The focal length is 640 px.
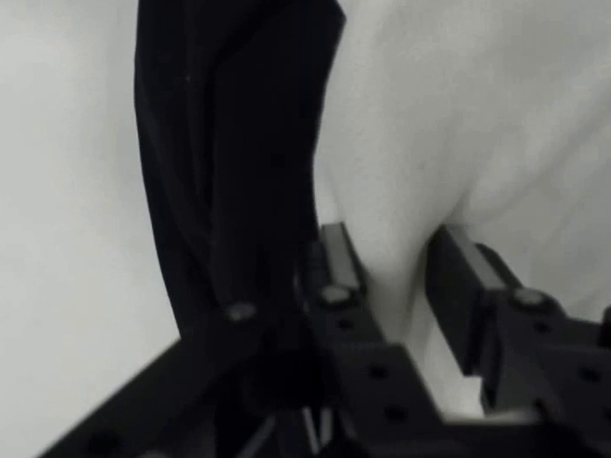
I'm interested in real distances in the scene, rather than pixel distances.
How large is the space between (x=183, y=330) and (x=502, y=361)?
21.1cm

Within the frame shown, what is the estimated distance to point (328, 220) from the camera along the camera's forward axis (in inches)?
6.63

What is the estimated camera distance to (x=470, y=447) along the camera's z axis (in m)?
0.085

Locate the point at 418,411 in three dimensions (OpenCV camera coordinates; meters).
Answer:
(0.016, 0.025, 0.092)

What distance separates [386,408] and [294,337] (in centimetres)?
3.5

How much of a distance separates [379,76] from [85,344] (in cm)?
26.4

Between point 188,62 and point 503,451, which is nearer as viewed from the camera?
point 503,451

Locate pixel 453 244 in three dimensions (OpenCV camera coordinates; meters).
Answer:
(0.036, 0.004, 0.161)

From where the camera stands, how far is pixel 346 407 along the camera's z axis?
0.307 ft

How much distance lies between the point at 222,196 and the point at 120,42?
0.397ft

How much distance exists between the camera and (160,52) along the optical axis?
25.4 centimetres

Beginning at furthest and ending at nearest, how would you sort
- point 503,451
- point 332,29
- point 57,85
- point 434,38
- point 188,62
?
point 57,85, point 188,62, point 332,29, point 434,38, point 503,451

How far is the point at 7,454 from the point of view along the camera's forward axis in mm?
389

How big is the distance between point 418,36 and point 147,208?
8.01 inches

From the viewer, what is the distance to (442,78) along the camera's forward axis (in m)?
0.156

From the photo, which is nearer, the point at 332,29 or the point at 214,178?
the point at 332,29

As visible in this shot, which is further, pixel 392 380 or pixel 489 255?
pixel 489 255

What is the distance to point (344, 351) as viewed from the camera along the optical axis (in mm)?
105

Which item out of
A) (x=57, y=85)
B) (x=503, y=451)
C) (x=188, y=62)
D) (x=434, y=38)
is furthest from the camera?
(x=57, y=85)

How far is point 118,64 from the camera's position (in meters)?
0.307

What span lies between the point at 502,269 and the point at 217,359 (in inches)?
2.95

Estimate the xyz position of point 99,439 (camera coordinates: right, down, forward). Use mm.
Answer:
(-29, 29, 89)

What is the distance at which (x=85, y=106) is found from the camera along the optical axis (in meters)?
0.317
